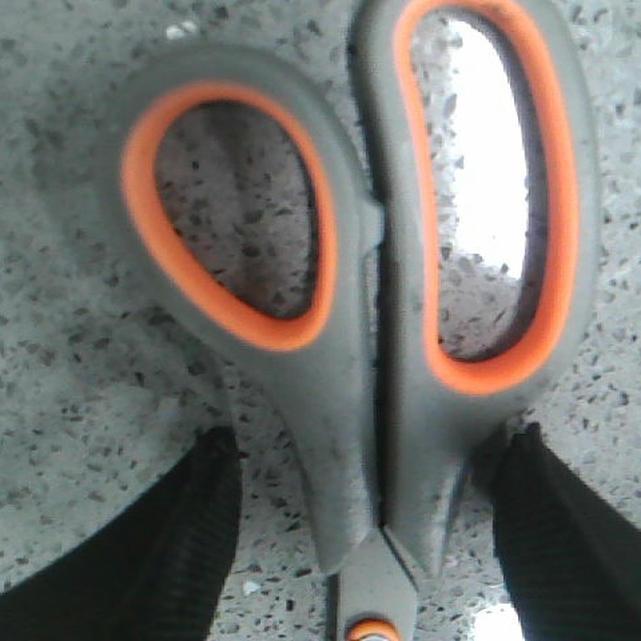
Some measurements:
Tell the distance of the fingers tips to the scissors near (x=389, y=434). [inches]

Approx. 0.4 inches.

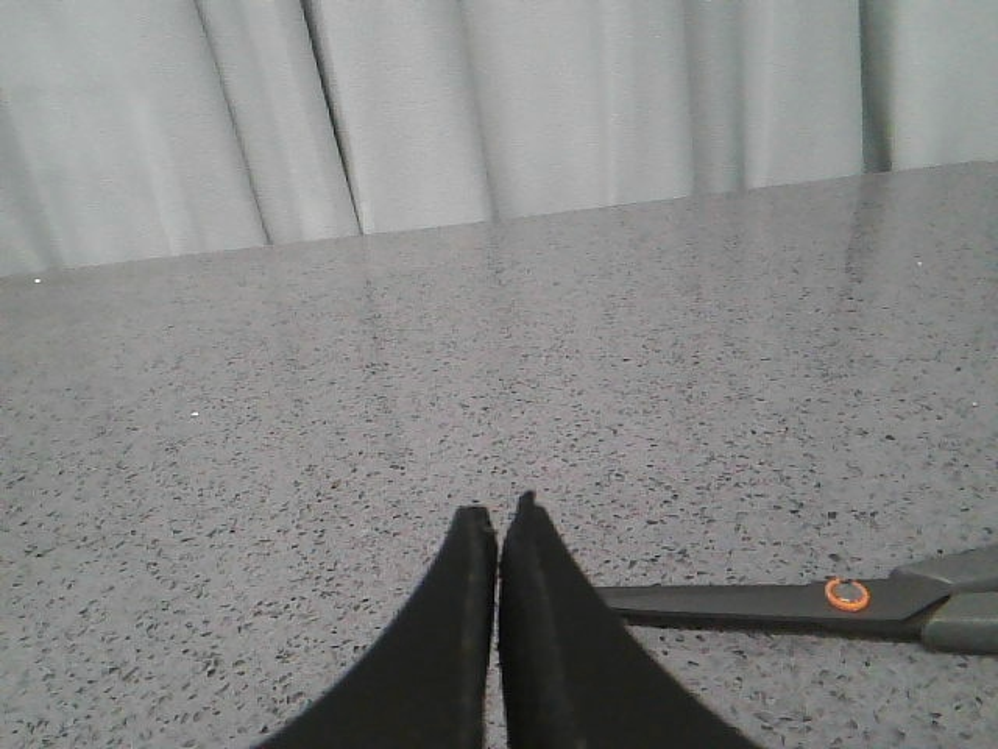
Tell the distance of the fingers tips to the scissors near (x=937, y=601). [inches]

Approx. 5.6 inches.

